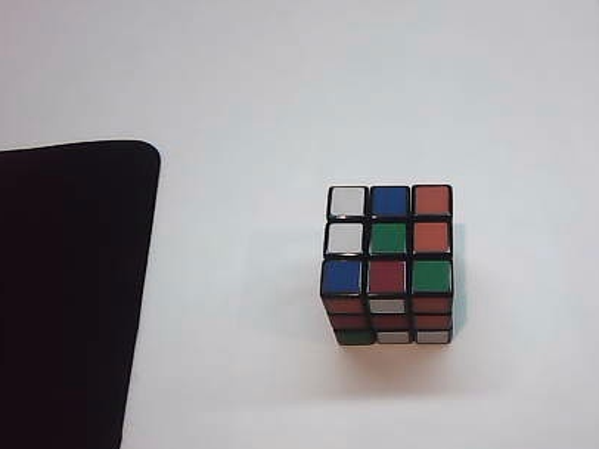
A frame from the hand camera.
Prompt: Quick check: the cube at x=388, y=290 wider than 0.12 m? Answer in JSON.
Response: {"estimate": false}

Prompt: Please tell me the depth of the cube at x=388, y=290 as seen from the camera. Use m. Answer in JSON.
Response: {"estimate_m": 0.283}

